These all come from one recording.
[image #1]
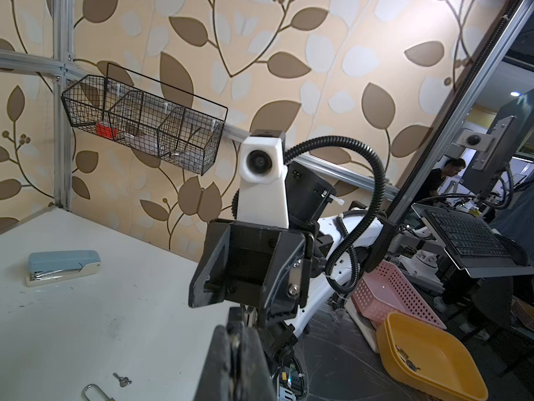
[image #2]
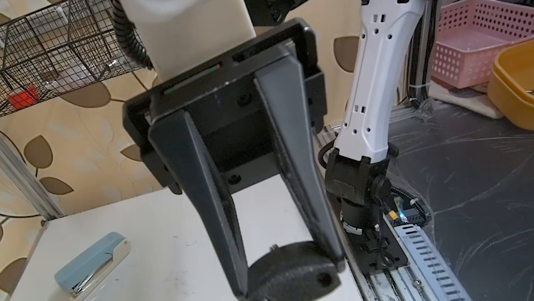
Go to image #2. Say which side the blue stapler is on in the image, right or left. left
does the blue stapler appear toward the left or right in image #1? left
